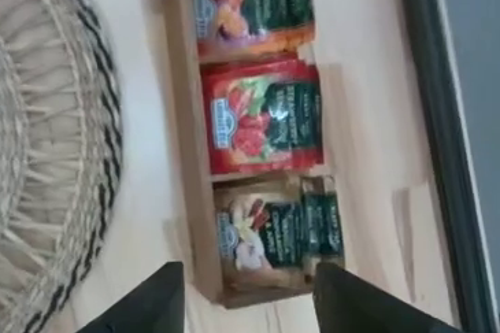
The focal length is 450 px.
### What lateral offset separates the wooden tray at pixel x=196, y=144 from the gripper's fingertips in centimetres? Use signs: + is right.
-1.8

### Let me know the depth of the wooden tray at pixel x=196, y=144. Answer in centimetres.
28.5

